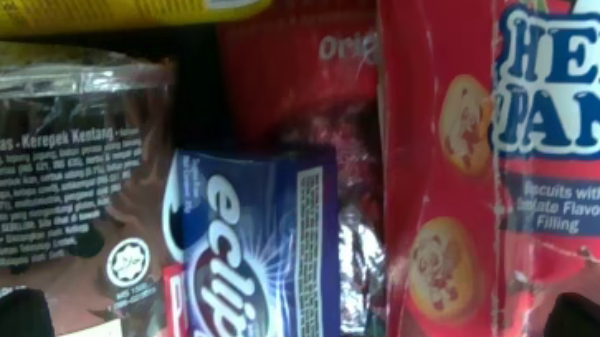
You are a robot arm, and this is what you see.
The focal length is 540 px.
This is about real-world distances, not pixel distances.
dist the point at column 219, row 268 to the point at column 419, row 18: 73 millimetres
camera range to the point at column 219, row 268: 129 millimetres
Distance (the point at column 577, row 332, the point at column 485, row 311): 22 millimetres
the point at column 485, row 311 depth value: 107 millimetres
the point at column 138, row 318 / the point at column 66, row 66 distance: 57 millimetres
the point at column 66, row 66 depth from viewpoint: 106 millimetres
